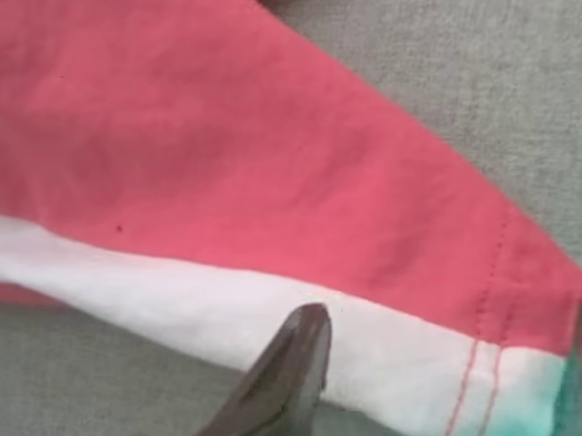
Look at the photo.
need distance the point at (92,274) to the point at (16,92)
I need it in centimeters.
4.7 centimeters

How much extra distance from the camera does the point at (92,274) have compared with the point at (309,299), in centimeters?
3.1 centimeters

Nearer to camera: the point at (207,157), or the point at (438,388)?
The point at (438,388)

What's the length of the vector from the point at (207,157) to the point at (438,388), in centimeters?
7.3 centimeters

